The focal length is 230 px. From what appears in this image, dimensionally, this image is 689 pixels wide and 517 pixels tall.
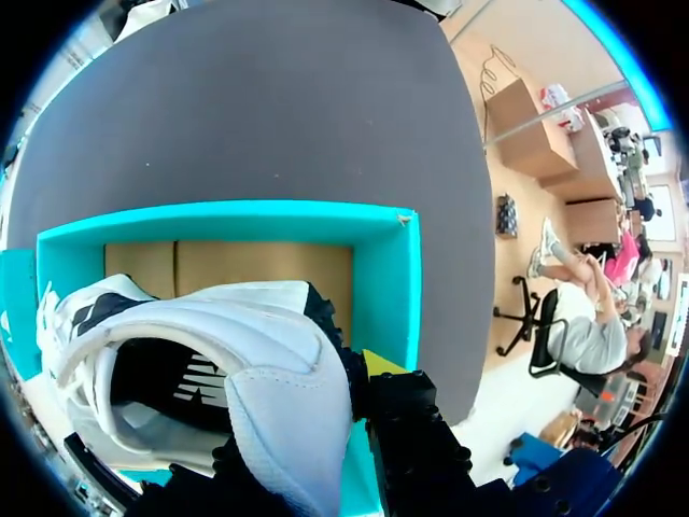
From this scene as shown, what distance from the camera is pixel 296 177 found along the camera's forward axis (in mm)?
247

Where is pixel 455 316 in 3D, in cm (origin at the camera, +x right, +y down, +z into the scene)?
(16.3, 7.5, 29.4)

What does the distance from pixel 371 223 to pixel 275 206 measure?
58mm

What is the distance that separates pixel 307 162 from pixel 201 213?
6.92 inches

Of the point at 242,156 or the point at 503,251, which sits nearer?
the point at 242,156

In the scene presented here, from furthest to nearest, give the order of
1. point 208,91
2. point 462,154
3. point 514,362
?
point 514,362
point 462,154
point 208,91

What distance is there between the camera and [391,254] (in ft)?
0.50

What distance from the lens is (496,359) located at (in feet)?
4.07

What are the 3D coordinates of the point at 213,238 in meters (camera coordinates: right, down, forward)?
(-0.136, -0.026, 0.212)

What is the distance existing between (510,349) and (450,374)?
1.38 meters

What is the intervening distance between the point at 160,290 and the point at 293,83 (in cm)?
32.4

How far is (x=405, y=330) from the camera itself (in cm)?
12.9

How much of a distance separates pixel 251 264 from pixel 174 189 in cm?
14.6

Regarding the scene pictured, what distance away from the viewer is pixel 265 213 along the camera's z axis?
0.364 ft

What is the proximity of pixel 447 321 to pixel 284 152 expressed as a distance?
0.31 meters

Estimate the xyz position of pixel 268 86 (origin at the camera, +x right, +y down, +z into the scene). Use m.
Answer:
(-0.103, -0.246, 0.234)

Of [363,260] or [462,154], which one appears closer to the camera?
[363,260]

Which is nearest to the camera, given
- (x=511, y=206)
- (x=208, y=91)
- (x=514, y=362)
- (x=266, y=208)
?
(x=266, y=208)

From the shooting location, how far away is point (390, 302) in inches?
6.02

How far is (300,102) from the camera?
0.24 meters

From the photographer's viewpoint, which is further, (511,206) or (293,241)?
(511,206)

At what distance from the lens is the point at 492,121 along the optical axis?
1.21 metres

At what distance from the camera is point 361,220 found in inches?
4.95
